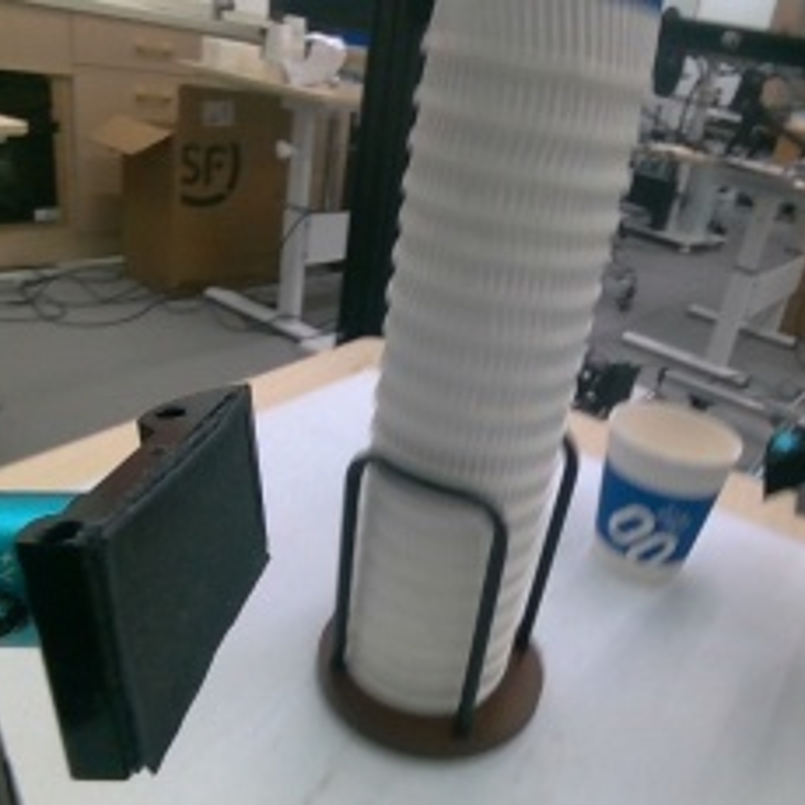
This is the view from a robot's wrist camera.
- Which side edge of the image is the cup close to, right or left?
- right
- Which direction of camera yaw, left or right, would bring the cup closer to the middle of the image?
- right
